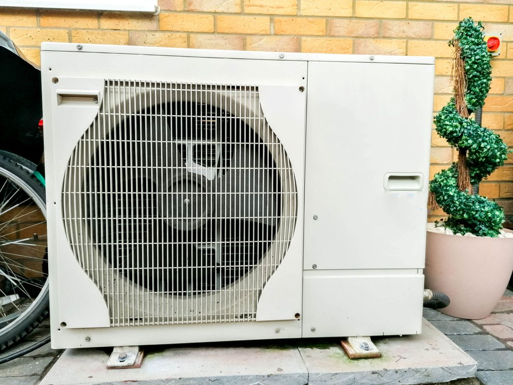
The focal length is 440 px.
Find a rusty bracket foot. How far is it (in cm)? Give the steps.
Location: (360, 347)
Opposite edges: (340, 342), (380, 353)
Apparent size = sqrt((380 - 340)^2 + (353 - 342)^2) = 41 px
Real size: about 10.9 cm
Depth = focal length * real size / apparent size = 440 * 10.9 / 41 = 117.0 cm
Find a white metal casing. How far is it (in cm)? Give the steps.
Location: (334, 182)
Opposite edges: (48, 169), (426, 197)
Apparent size = sqrt((426 - 48)^2 + (197 - 169)^2) = 379 px
Real size: about 96.6 cm
Depth = focal length * real size / apparent size = 440 * 96.6 / 379 = 112.1 cm
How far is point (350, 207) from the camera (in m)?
1.127
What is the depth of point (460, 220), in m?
1.484
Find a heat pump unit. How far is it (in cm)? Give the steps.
Location: (232, 194)
Opposite edges: (48, 194), (426, 194)
Apparent size = 426 - 48 = 378 px
Real size: about 94.1 cm
Depth = focal length * real size / apparent size = 440 * 94.1 / 378 = 109.5 cm
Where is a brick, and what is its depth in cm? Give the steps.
Location: (37, 36)
Opposite edges: (10, 36), (67, 35)
Apparent size = sqrt((67 - 10)^2 + (36 - 35)^2) = 57 px
Real size: about 20.8 cm
Depth = focal length * real size / apparent size = 440 * 20.8 / 57 = 160.6 cm
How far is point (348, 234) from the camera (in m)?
1.133
